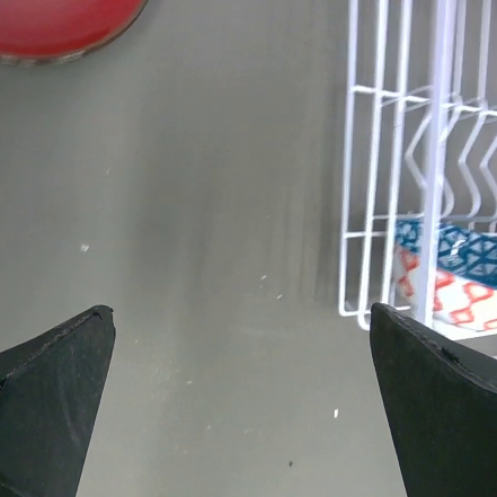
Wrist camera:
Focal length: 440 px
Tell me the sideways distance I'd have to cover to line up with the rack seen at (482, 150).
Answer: right 9.1 inches
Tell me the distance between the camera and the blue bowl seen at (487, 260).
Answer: 12.9 inches
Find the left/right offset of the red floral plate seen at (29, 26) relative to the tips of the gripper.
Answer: left 4.4 inches
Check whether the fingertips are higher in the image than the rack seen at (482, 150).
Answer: no
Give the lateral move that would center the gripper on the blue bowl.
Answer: right 7.3 inches
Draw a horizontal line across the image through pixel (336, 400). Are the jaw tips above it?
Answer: yes
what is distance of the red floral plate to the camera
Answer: 9.0 inches
